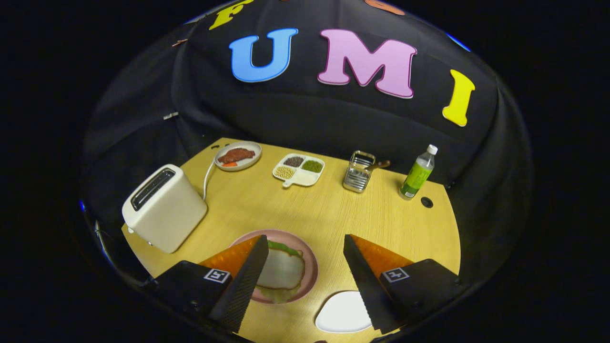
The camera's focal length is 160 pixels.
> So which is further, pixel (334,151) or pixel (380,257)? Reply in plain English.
That would be pixel (334,151).
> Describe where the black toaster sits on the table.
The toaster is white, not black, and it sits on the left side of the table.
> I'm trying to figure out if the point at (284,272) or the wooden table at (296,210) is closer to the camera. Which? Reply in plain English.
The point at (284,272) is closer.
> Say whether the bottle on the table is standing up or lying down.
The bottle is standing upright.
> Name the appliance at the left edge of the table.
A toaster
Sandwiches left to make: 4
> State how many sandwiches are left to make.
There are 4 sandwiches left to make.
